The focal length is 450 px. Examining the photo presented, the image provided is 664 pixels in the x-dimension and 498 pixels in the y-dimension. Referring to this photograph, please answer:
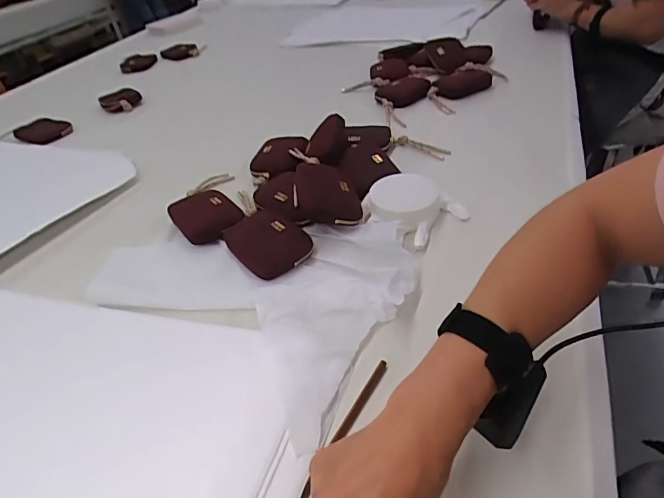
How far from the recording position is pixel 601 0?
99.3 cm

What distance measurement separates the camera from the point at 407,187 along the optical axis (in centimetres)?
64.3

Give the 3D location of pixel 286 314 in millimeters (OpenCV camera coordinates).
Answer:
(-47, 69, 480)

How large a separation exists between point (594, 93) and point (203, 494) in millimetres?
1163

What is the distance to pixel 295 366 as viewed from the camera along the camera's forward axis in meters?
0.430

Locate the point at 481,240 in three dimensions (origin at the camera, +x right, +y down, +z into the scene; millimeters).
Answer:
(194, -11, 575)

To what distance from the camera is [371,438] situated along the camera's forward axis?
0.992 feet

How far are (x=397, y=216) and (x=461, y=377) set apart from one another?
0.980 ft

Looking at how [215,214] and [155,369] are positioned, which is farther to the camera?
[215,214]

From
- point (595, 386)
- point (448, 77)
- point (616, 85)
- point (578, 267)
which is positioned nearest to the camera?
point (578, 267)

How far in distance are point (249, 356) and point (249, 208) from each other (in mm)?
277

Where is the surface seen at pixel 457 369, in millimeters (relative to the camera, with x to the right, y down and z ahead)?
(86, 83, 307)

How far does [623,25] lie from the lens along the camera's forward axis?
941 millimetres

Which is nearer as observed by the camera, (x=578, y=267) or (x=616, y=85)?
(x=578, y=267)

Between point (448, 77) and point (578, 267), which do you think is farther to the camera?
point (448, 77)

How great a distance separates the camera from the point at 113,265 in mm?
587

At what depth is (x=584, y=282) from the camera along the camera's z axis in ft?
1.070

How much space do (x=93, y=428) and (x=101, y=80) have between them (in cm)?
136.6

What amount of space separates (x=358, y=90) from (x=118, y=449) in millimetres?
859

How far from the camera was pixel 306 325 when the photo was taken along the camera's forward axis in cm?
46.6

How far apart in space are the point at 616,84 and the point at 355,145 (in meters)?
0.757

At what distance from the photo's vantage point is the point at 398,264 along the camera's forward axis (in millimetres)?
506

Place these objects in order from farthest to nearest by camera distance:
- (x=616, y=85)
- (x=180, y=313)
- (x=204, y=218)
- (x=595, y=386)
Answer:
(x=616, y=85)
(x=204, y=218)
(x=180, y=313)
(x=595, y=386)
